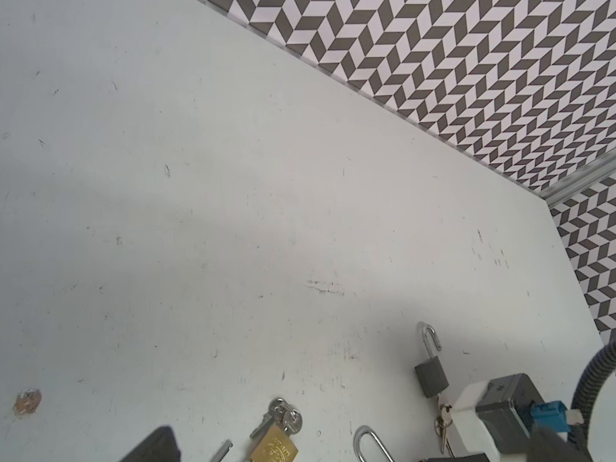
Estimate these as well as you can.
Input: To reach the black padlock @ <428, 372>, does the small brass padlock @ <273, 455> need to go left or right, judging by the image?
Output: right
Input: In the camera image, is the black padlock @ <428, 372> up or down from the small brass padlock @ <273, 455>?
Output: up
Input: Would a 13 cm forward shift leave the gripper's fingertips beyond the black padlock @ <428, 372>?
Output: No.
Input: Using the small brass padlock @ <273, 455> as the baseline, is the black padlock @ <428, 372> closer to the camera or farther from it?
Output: farther
